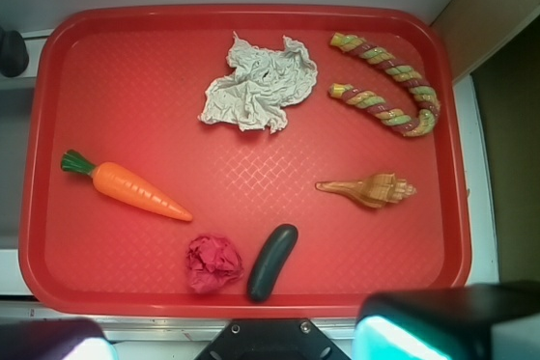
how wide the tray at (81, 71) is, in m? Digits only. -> 0.403
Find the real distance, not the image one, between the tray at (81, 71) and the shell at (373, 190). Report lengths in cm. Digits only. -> 30.1
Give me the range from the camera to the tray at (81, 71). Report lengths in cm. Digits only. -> 30.8
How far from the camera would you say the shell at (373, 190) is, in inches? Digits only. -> 10.8
